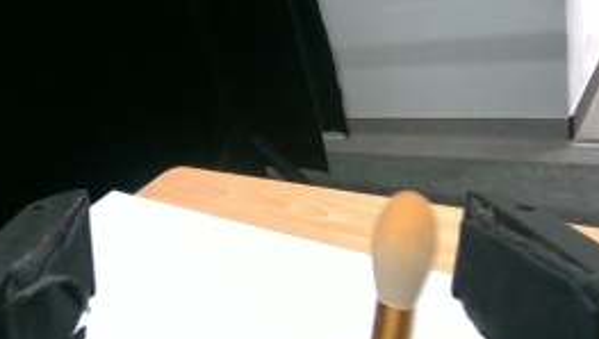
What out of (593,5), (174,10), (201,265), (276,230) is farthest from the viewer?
(593,5)

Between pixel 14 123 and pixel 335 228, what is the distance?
0.96 m

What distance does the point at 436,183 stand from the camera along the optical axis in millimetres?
1504

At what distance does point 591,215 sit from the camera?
1241mm

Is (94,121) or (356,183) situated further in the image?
(356,183)

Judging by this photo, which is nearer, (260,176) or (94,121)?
(94,121)

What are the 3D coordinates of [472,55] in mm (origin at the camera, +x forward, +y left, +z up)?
(1555, -496, 330)

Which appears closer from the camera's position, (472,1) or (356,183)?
(472,1)

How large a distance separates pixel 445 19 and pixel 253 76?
0.59 m

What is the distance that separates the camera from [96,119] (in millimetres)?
1250

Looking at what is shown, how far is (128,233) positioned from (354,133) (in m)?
1.46

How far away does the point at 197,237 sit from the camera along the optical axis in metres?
0.47

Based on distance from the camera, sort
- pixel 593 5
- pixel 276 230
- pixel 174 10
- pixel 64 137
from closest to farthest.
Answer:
pixel 276 230, pixel 64 137, pixel 174 10, pixel 593 5

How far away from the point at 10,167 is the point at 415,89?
4.096 feet

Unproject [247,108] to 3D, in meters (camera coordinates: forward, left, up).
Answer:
(1.469, 0.159, 0.180)

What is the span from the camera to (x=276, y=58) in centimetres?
131.9

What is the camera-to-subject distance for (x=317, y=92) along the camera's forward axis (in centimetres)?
182.7

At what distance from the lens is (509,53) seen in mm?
1504

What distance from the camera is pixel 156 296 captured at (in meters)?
0.40

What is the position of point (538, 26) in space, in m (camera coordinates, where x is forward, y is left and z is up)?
(1.429, -0.620, 0.375)

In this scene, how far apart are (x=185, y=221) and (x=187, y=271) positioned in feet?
0.27

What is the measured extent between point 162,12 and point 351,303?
1215 mm

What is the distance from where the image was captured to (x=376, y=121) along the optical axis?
1849 millimetres
